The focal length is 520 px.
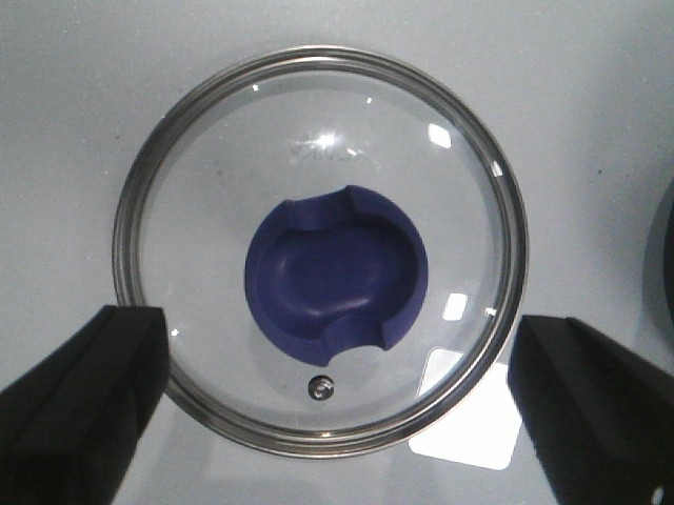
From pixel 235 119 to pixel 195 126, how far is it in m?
0.017

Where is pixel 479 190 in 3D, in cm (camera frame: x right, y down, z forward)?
(6.3, -1.7, 23.0)

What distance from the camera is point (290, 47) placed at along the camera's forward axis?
222 millimetres

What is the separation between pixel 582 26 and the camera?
23.1 cm

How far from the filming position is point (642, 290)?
0.239 meters

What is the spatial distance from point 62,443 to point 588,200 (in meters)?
0.228

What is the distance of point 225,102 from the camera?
222 millimetres

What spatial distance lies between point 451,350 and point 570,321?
14.2 centimetres

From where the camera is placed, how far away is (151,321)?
9.6 centimetres

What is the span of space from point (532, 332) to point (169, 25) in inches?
7.63

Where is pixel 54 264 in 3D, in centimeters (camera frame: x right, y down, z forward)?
(-12.1, 1.5, 22.1)

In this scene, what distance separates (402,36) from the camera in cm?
22.6

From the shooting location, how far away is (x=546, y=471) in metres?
0.088

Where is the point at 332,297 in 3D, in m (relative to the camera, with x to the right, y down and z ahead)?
(-0.002, 0.024, 0.182)

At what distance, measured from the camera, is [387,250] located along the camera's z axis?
181mm

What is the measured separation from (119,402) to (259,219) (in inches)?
5.87

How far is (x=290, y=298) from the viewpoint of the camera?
18.0cm

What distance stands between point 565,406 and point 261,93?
0.178m
